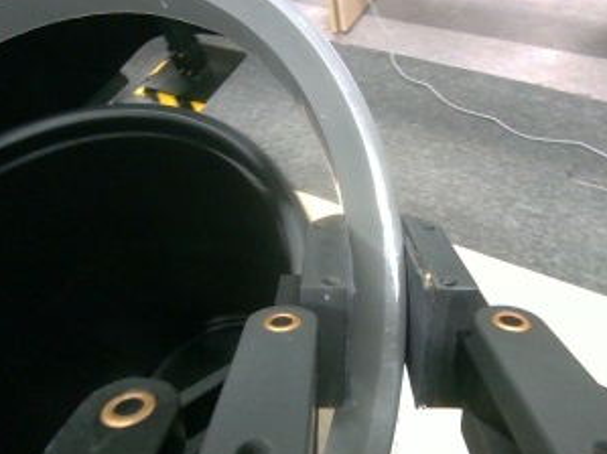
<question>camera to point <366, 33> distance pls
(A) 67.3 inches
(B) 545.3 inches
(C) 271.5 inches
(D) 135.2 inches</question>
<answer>A</answer>
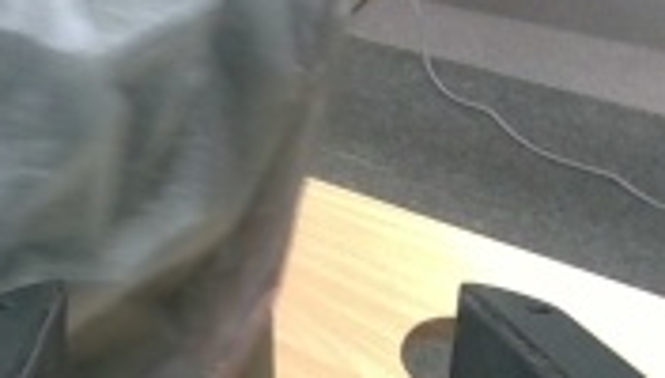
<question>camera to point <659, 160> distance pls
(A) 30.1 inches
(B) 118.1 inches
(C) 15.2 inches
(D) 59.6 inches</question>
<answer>D</answer>
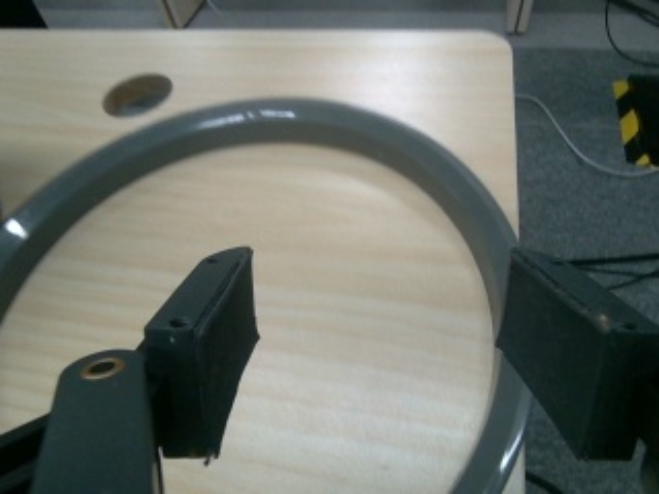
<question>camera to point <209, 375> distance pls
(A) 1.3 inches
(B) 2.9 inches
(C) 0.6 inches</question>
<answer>B</answer>
